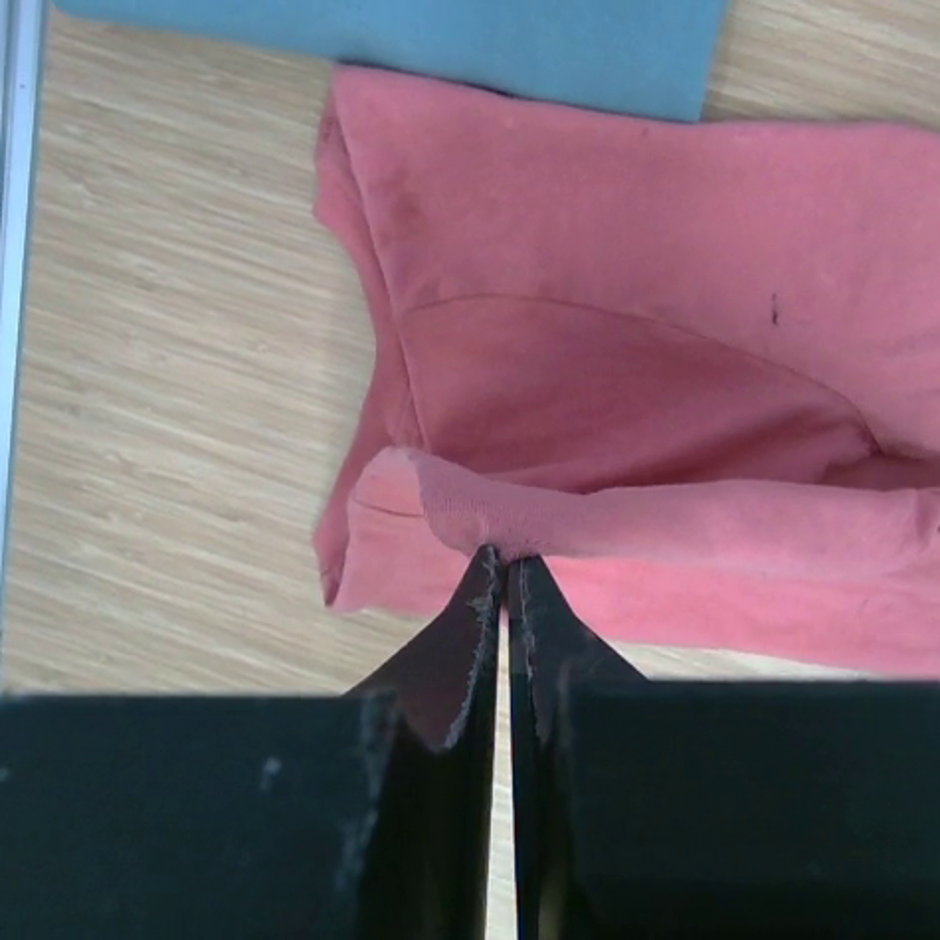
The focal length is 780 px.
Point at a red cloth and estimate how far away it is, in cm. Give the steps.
Position in the image: (806, 390)
Edge pixels: (710, 644), (780, 124)
Apparent size = √((780 − 710)² + (644 − 124)²) = 525 px
Actual size ≈ 22.6 cm
Distance from the camera = focal length × actual size ÷ apparent size = 780 × 22.6 ÷ 525 = 33.6 cm
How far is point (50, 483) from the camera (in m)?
0.40
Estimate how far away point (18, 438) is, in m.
0.39
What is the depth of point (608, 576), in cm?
35.5
